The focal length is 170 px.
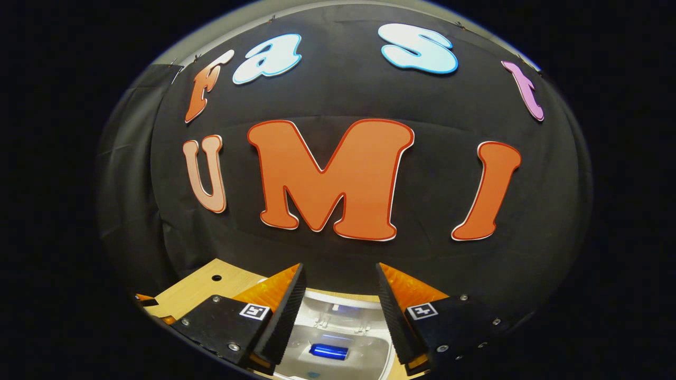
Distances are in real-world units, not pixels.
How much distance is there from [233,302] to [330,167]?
0.31 m

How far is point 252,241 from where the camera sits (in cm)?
51.0

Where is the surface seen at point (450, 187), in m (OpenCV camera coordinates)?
(0.240, -0.019, 0.310)

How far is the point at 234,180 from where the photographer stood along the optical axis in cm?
41.1

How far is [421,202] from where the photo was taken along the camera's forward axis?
13.35 inches

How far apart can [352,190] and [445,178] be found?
0.20m

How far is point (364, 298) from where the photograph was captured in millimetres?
525

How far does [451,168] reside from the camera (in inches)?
11.51

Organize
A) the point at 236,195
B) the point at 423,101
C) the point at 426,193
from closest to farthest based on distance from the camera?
the point at 423,101
the point at 426,193
the point at 236,195

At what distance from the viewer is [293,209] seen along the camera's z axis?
40.3 cm

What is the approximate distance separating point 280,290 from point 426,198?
337 mm

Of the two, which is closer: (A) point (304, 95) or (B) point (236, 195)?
(A) point (304, 95)

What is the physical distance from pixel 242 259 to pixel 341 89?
760 millimetres

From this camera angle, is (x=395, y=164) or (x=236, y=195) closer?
(x=395, y=164)

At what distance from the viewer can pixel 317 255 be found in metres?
0.47

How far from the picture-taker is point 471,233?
13.46 inches

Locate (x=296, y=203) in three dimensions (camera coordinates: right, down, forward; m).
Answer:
(-0.101, 0.022, 0.391)

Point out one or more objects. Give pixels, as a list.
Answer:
- blue pop can (328, 351)
